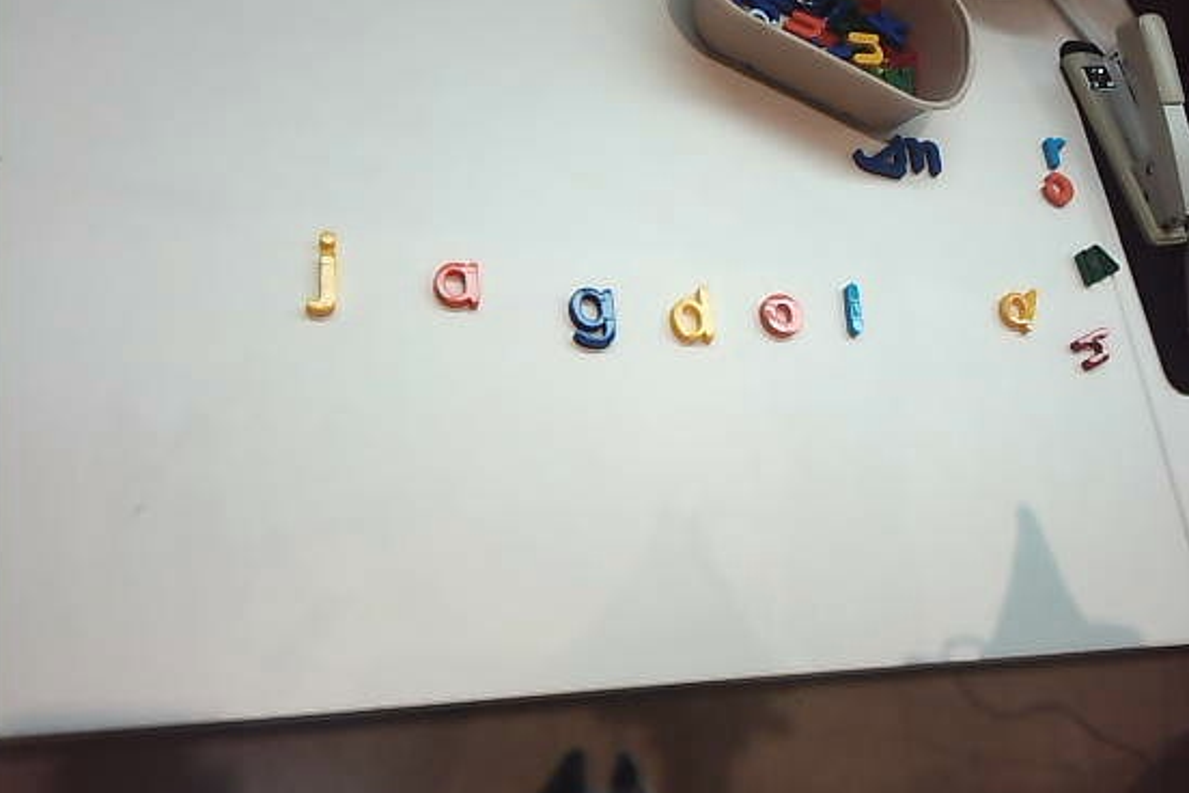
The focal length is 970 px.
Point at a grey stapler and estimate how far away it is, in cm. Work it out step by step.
Pixel: (1131, 100)
Endpoints: (1115, 54), (1184, 243)
Span in the image = sqrt((1184 - 1115)^2 + (243 - 54)^2) = 201 px
Actual span ≈ 14.5 cm
Distance = focal length * actual span / span in the image = 970 * 14.5 / 201 = 70.0 cm
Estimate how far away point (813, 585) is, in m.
0.496
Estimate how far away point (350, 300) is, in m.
0.456
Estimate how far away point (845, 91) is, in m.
0.594
